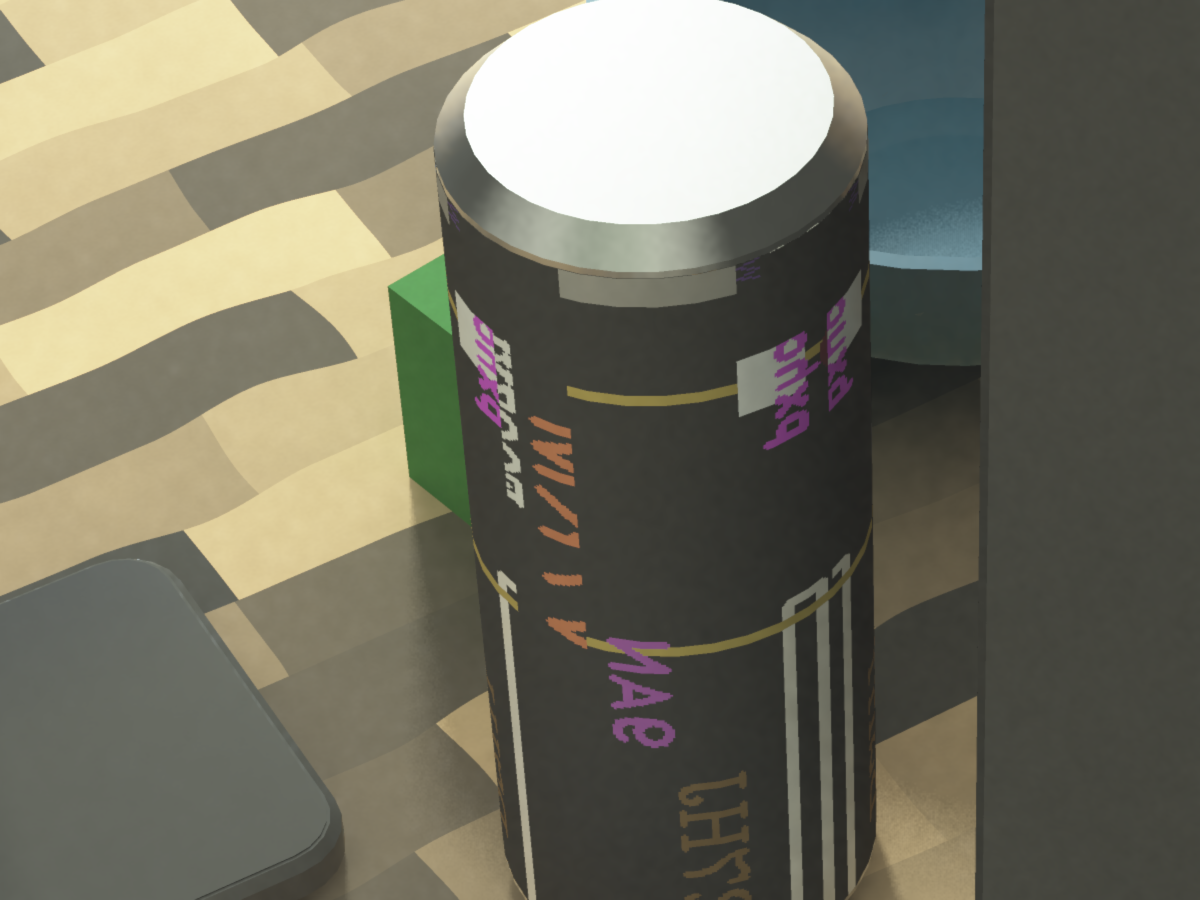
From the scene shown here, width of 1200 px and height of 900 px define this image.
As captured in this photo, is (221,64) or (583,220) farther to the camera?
(221,64)

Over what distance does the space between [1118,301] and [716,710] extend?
0.546ft

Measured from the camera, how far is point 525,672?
0.560m

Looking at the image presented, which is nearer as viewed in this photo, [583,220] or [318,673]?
[583,220]

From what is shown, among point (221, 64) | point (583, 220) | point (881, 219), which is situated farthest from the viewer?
point (221, 64)

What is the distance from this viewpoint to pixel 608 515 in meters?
0.530

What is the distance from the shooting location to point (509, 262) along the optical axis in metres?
0.509

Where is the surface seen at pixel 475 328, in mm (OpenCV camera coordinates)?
(-15, -15, 524)

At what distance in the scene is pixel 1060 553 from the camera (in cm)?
42.2

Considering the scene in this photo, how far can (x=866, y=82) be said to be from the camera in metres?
0.724

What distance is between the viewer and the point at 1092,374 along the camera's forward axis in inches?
15.93

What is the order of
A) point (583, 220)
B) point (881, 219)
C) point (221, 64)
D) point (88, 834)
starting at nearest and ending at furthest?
point (583, 220) < point (88, 834) < point (881, 219) < point (221, 64)

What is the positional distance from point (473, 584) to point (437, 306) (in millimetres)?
44

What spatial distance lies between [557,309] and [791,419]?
0.035m

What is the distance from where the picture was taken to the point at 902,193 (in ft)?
2.322

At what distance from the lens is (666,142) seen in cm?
51.3

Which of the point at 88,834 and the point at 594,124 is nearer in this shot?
the point at 594,124

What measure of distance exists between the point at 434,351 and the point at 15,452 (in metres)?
0.079

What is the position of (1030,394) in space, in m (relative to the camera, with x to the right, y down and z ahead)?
(0.041, -0.005, 0.410)

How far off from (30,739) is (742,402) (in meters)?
0.151

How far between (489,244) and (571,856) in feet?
0.348

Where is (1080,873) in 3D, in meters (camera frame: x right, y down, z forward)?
(0.051, 0.045, 0.452)

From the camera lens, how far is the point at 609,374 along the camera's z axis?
1.686 feet
